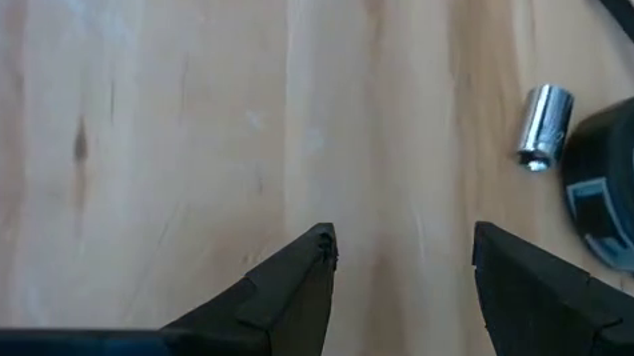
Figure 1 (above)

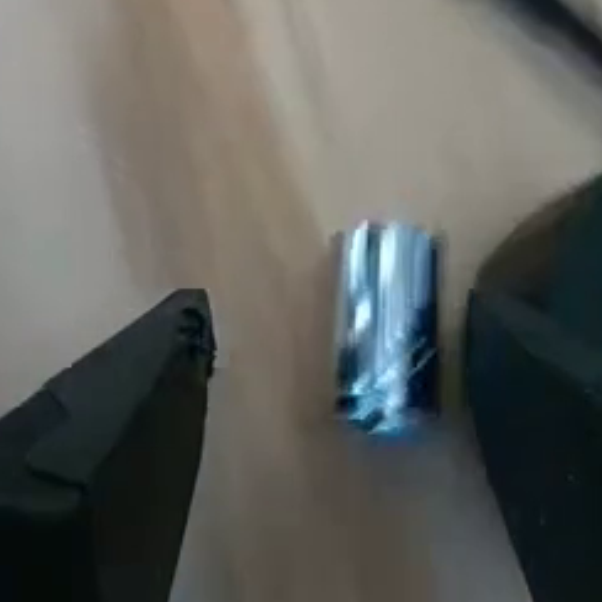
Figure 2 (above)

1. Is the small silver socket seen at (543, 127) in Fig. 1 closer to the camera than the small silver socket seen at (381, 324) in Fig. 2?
no
